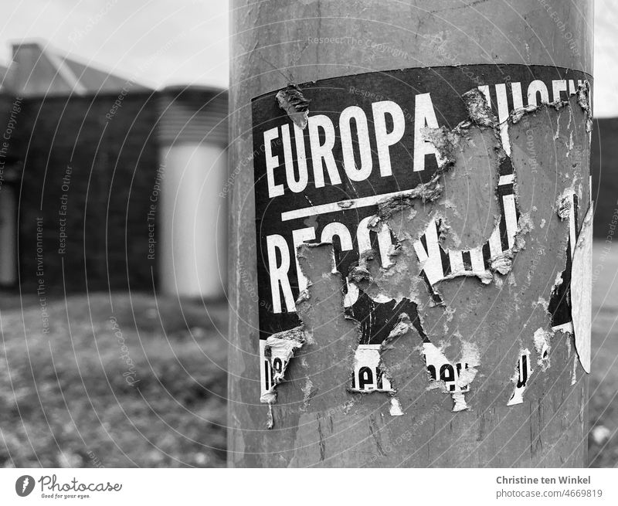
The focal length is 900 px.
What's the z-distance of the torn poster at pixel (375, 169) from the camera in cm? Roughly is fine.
25
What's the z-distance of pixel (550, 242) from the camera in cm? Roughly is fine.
26
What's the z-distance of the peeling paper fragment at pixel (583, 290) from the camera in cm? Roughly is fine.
28
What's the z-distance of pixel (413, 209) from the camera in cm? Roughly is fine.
25
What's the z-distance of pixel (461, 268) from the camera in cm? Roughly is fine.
25
